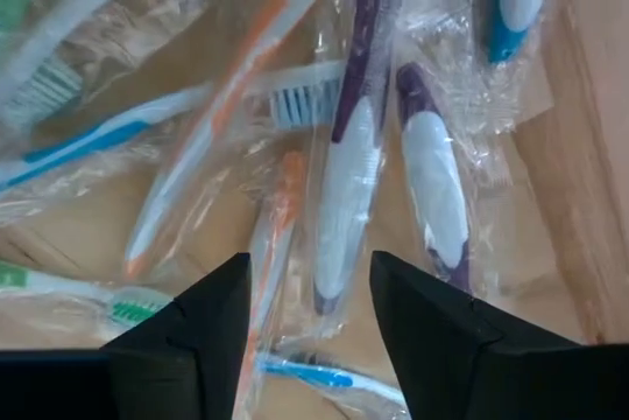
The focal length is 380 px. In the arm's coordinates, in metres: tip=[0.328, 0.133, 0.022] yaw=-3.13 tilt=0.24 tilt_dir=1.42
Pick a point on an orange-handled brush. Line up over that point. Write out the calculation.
Orange-handled brush: pixel (267, 263)
Spot straight below the gripper: (319, 265)
Offset right in the picture ≈ -0.017 m
Offset up in the picture ≈ -0.017 m
Picture right, in the arm's axes = (cos(yaw), sin(yaw)) = (cos(-3.13), sin(-3.13)) = (-1.000, -0.012)
Picture up, in the arm's axes = (-sin(yaw), cos(yaw)) = (0.012, -1.000)
Move = offset right × picture right + offset up × picture up = -0.017 × (-1.000, -0.012) + (-0.017) × (0.012, -1.000) = (0.017, 0.017) m
New position = tip + move = (0.328, 0.133) + (0.017, 0.017) = (0.345, 0.150) m
Length of the move = √(0.017² + 0.017²) = 0.024 m
Lined up before the move (within 0.02 m)? 0.024 ≥ 0.02, so no
